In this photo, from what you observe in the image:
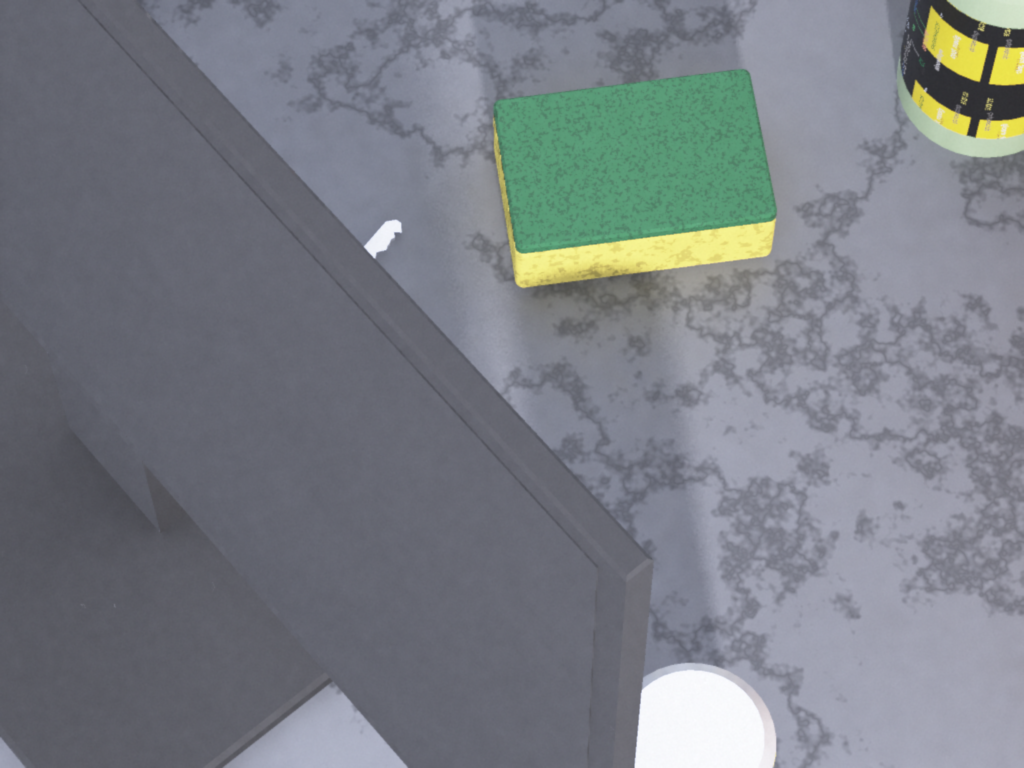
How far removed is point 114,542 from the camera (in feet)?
4.099

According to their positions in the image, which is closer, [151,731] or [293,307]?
[293,307]

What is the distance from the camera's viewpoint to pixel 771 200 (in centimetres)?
127.8

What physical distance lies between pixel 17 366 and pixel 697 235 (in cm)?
25.8

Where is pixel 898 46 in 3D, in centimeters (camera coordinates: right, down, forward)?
(15.2, -13.2, 134.6)

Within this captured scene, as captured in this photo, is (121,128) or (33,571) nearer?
(121,128)

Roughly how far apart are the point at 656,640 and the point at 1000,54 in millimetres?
248

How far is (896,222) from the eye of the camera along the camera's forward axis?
4.310ft

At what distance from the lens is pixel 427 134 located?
133.0 centimetres

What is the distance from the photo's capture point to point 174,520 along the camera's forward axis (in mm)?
1251

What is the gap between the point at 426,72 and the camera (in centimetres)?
134.2

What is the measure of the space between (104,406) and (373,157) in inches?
9.33

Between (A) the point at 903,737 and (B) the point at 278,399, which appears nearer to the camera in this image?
(B) the point at 278,399

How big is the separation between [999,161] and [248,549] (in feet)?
1.288

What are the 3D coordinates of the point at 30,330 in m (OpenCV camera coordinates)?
(-0.162, -0.018, 1.151)

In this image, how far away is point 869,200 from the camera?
1318mm

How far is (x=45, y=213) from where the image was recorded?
1.006 m
